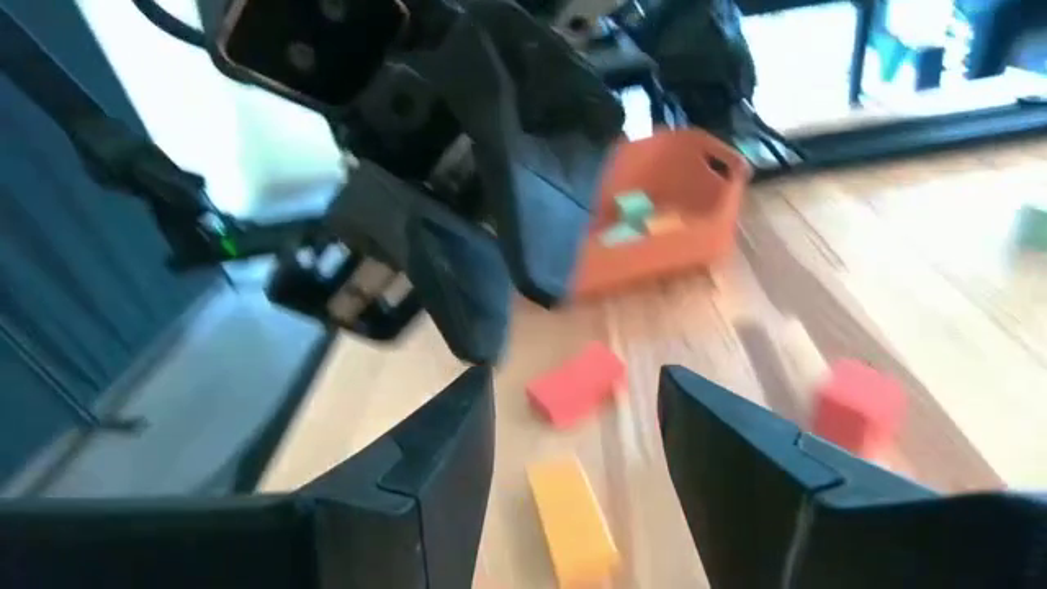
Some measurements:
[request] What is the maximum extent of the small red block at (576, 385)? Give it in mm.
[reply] roughly 64 millimeters
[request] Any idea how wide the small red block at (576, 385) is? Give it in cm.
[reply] roughly 3.7 centimeters
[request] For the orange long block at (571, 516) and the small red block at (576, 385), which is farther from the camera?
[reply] the small red block
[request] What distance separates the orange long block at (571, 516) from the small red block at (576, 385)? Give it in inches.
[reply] roughly 3.6 inches
